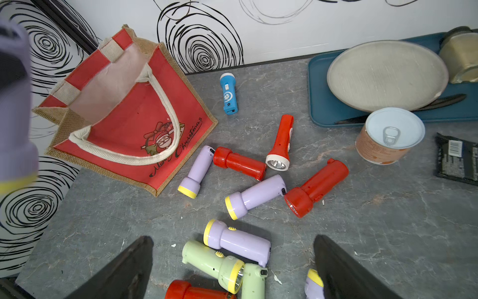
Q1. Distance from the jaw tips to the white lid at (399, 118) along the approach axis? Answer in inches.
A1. 8.2 in.

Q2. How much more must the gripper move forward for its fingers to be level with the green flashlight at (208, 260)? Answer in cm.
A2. 12.2 cm.

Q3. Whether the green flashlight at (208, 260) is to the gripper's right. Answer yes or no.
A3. No.

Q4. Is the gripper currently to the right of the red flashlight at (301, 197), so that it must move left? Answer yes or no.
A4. No.

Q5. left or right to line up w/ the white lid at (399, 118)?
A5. Right.

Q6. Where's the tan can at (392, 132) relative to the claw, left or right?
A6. Right.

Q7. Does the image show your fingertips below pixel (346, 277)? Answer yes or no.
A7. No.

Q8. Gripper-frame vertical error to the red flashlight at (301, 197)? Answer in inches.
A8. Down: 4.5 in.

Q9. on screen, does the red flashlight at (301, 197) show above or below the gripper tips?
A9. Above.

